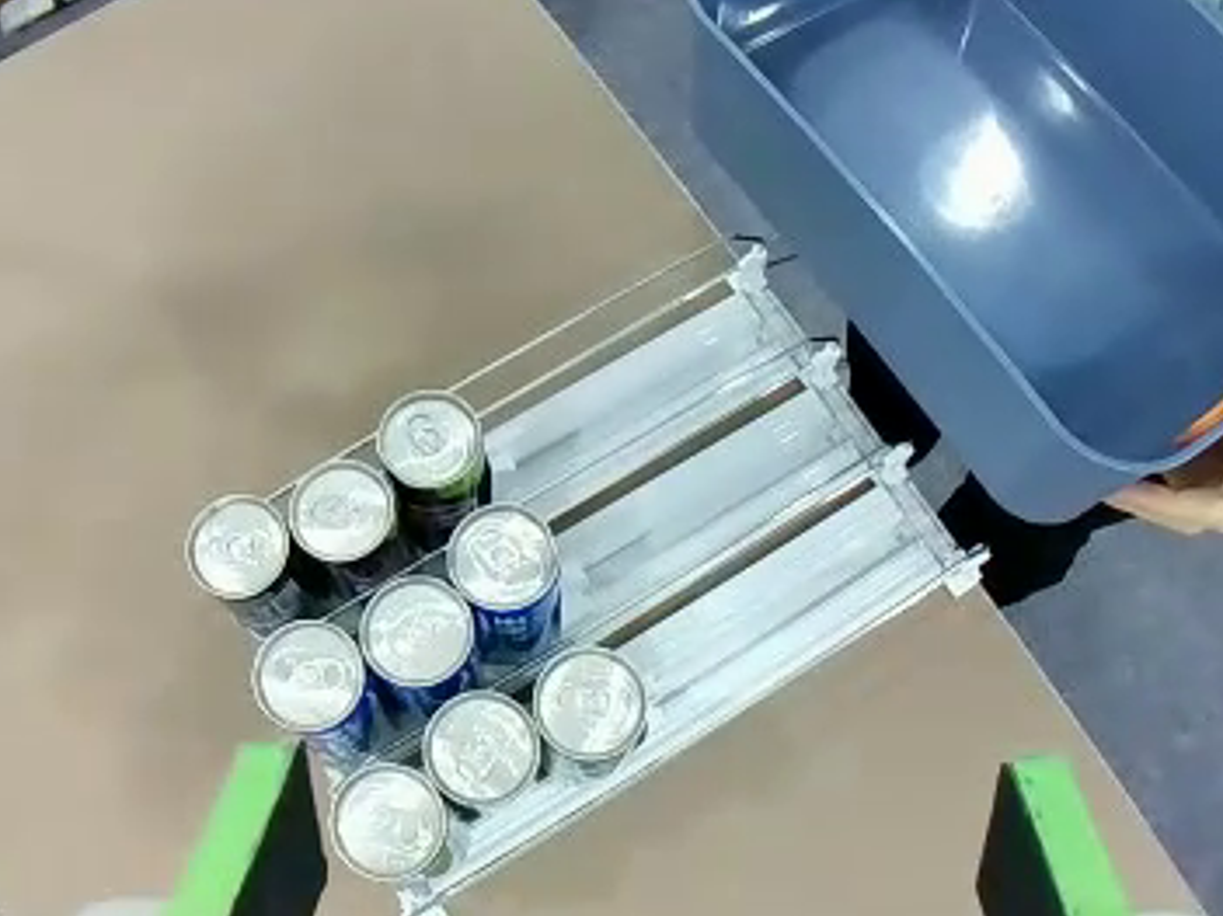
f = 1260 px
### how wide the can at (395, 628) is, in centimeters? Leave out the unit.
5.1

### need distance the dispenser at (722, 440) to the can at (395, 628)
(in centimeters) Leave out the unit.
26.4

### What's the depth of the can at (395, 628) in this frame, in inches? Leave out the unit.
22.0

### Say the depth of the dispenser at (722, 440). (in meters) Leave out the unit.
0.749

